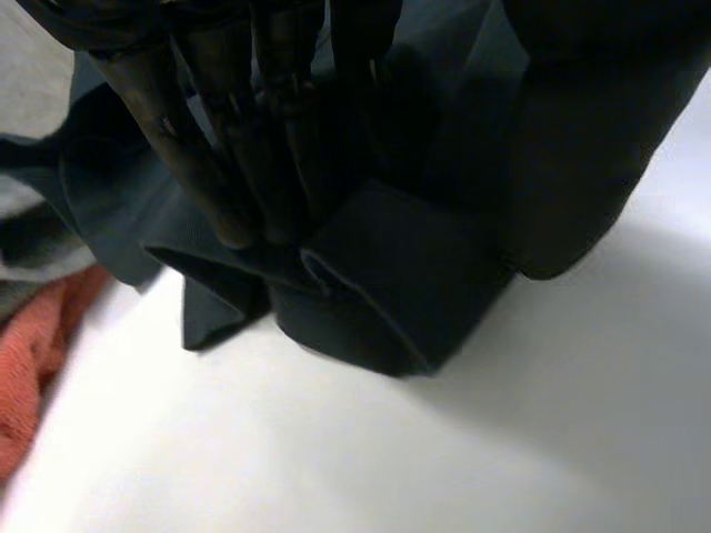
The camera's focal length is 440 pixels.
(1) dist the spot at column 388, row 478 to the spot at column 46, row 302, in millimetres? Just the number.
Solution: 250
(2) Distance of the spot at column 232, row 370 from the lens, in millimetres? Just the number.
Solution: 201
(3) What's the camera depth reading for the spot at column 46, row 302, in millimetres? Just the number.
Solution: 273
(4) how far apart the spot at column 232, row 370 and the spot at column 347, row 454
In millimetres, please. Just the number.
Solution: 75
